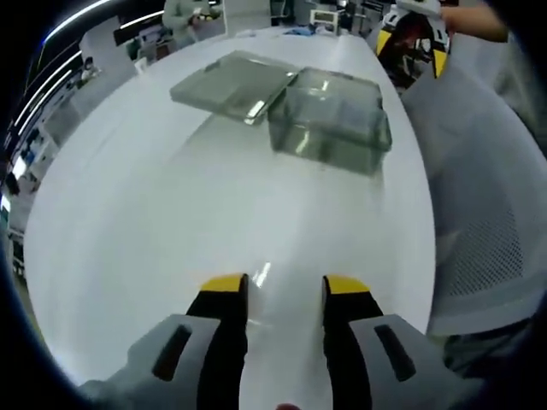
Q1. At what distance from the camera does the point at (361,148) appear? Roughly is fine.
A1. Roughly 0.14 meters

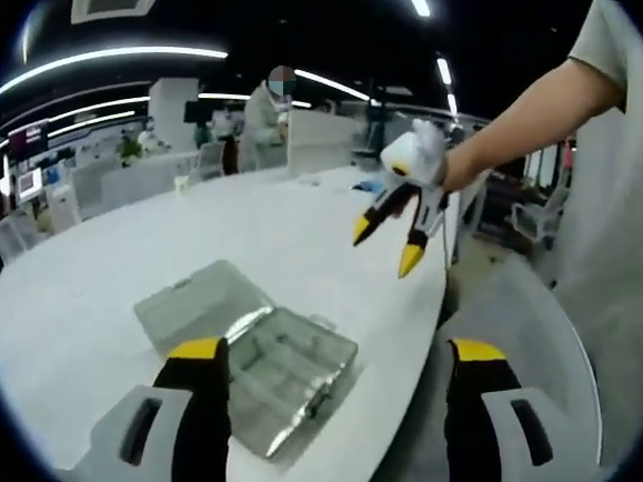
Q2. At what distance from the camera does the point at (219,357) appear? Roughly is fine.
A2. Roughly 0.09 meters

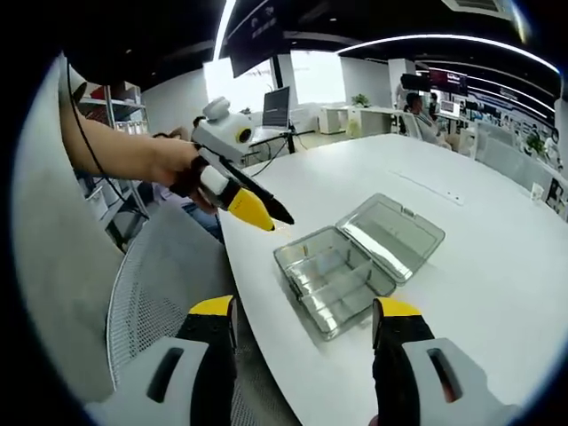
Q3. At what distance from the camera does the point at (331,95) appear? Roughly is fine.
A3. Roughly 4.05 meters

